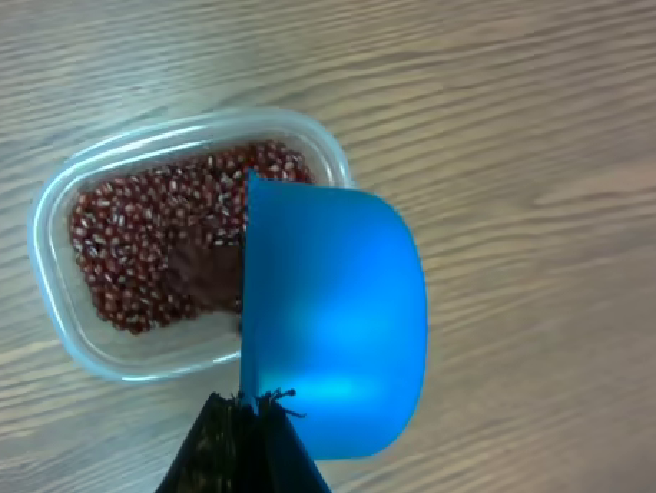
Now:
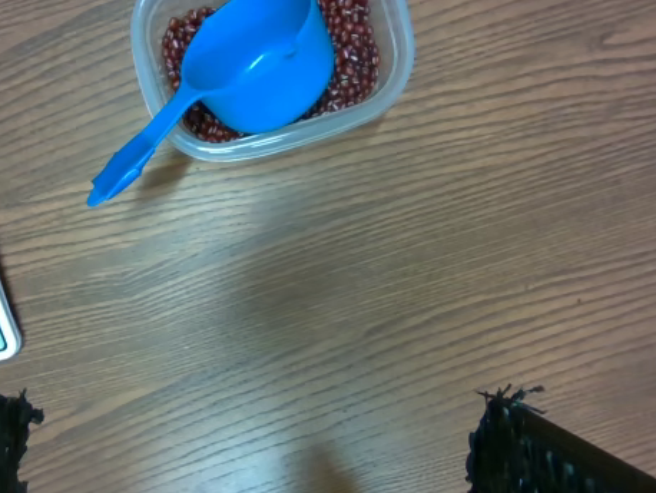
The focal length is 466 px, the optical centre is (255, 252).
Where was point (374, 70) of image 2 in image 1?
hidden
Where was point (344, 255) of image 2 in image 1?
hidden
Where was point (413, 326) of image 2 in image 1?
[350, 492]
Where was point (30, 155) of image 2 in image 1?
out of view
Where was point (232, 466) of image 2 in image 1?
out of view
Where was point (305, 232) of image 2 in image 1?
hidden
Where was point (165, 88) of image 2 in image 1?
[73, 292]
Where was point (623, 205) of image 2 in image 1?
[547, 357]
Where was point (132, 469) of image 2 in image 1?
out of view
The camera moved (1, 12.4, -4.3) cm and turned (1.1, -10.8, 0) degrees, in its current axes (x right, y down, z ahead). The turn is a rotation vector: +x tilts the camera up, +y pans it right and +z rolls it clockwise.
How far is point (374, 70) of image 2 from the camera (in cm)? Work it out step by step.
Same point in image 1: hidden, so can't triangulate
Estimated depth ~ 30.0 cm
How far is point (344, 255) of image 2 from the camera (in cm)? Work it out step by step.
Same point in image 1: hidden, so can't triangulate
Estimated depth ~ 35.2 cm
